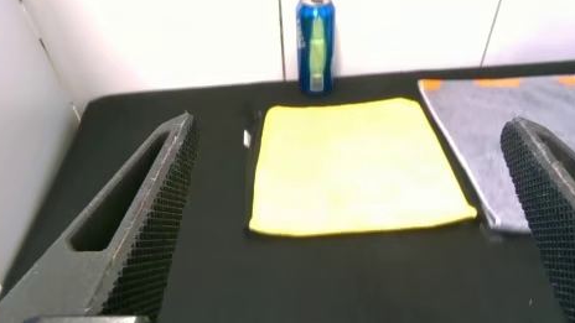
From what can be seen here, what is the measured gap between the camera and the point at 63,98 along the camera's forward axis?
0.731 meters

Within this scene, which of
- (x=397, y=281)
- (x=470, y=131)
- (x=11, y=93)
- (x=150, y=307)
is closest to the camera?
(x=150, y=307)

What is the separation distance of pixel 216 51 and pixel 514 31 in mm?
582

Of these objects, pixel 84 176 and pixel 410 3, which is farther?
pixel 410 3

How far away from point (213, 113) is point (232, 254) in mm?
326

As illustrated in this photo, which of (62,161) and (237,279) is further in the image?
(62,161)

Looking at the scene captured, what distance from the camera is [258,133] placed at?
0.684 meters

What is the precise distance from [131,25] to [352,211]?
19.32 inches

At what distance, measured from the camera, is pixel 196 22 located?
0.708 metres

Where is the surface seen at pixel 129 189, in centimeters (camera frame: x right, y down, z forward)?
(-3.7, 0.7, 9.7)

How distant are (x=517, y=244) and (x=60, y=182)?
2.128 feet

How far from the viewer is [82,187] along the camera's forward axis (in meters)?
0.607

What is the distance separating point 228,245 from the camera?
0.508m

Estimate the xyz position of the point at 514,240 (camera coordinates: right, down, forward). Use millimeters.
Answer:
(288, 100, 483)

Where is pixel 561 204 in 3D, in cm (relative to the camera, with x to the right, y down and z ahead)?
(6.3, 1.0, 8.7)

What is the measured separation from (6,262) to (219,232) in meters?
0.263

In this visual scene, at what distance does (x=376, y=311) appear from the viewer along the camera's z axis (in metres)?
0.425

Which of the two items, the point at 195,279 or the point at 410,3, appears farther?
the point at 410,3

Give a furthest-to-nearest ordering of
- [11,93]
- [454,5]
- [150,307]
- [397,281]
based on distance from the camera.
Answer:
[454,5] → [11,93] → [397,281] → [150,307]

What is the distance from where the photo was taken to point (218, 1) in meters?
0.690

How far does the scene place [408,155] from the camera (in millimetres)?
615

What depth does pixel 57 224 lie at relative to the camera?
1.806 feet

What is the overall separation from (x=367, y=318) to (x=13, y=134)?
0.531 m
